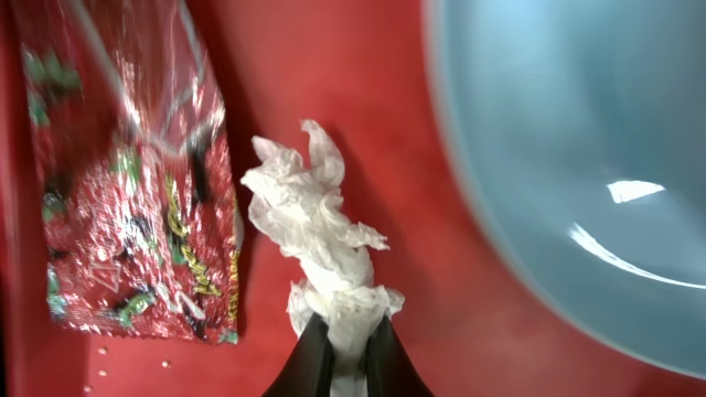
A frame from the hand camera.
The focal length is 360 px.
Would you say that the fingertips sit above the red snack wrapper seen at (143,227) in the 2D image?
no
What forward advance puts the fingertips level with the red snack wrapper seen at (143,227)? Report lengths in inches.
about 0.7 in
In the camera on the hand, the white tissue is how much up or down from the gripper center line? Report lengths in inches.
up: 1.4 in
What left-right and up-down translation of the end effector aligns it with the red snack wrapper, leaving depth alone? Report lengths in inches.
left: 2.3 in, up: 0.8 in
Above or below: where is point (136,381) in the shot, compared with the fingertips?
below
